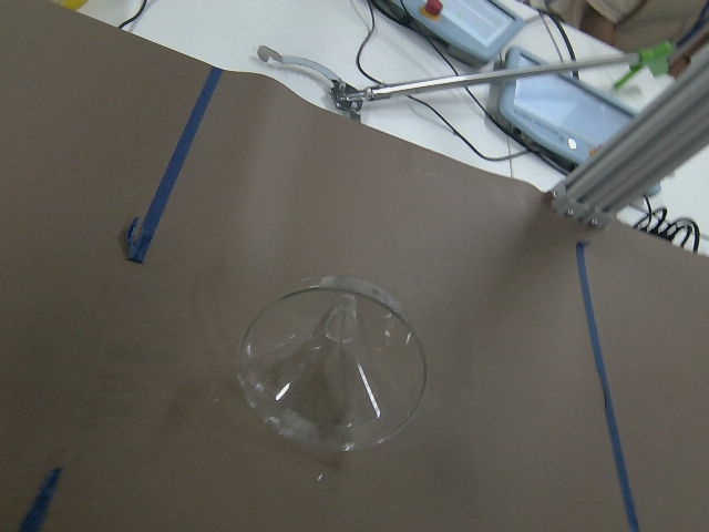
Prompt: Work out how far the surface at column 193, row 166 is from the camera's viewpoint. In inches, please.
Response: 15.9 inches.

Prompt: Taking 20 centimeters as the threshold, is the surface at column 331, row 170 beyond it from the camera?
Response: Yes.

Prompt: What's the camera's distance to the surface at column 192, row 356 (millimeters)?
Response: 329 millimeters.

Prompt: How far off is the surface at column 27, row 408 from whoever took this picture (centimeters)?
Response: 28.1 centimeters.

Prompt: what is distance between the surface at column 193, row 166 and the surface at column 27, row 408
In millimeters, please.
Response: 207 millimeters.

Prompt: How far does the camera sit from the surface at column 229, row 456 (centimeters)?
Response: 30.6 centimeters.

